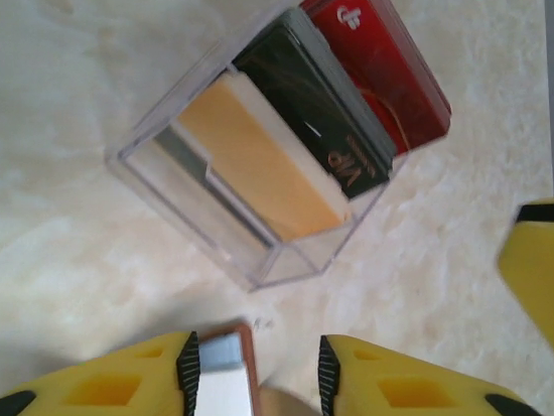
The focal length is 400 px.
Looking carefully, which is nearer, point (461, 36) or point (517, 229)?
point (517, 229)

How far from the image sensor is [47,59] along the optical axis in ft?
0.533

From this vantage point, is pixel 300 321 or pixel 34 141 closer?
pixel 34 141

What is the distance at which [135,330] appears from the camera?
0.183m

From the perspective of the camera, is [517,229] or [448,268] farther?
[448,268]

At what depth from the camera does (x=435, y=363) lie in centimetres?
33.2

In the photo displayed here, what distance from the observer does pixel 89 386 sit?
6.8 centimetres

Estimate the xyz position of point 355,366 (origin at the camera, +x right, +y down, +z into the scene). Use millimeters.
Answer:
(14, 29, 74)

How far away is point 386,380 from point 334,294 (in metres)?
0.197

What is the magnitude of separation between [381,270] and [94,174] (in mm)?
206

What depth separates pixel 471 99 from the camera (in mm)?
379

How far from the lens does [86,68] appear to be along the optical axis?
0.172 m

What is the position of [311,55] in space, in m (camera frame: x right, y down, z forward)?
(0.014, -0.062, 0.161)

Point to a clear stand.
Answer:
(293,260)

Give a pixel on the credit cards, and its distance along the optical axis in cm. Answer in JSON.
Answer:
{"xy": [328, 114], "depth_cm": 17.5}

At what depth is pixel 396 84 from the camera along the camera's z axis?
0.185m

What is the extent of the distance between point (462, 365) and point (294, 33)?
329mm

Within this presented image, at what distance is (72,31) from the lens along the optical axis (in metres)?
0.169

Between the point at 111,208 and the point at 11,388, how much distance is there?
83 millimetres
